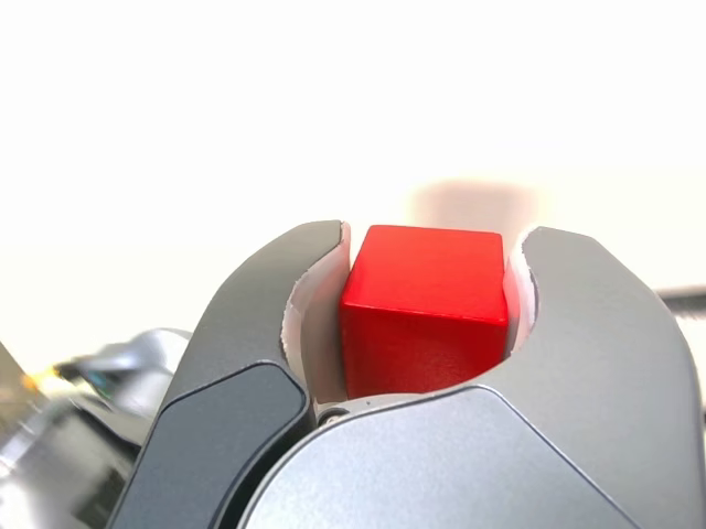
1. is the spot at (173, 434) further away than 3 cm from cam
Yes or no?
yes
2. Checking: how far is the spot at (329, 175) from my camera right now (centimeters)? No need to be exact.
I'd say 23 cm.
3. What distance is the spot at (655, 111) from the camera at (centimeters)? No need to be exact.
Approximately 19 cm.
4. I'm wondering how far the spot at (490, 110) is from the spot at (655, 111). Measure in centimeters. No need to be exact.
About 7 cm.
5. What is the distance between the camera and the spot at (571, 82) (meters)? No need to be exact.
Approximately 0.19 m.
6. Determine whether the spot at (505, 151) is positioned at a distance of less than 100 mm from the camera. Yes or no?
no
